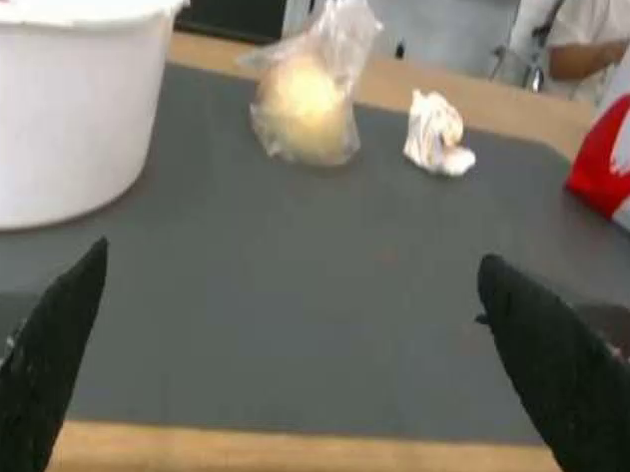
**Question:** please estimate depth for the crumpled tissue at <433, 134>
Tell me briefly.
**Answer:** Roughly 46.4 cm.

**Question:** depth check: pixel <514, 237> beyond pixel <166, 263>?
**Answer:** yes

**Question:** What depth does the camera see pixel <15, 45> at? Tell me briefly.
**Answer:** 18.8 cm or so.

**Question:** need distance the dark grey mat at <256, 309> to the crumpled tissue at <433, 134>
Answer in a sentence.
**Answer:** I get 27.2 cm.

